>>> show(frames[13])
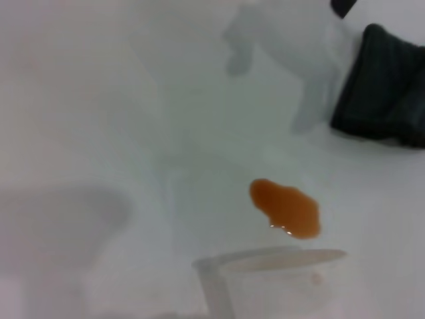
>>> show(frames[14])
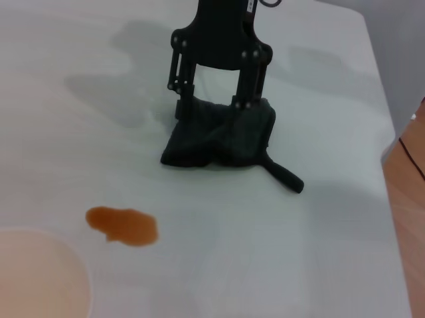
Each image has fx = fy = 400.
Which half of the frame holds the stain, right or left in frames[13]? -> right
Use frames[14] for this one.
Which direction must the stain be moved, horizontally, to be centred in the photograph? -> right
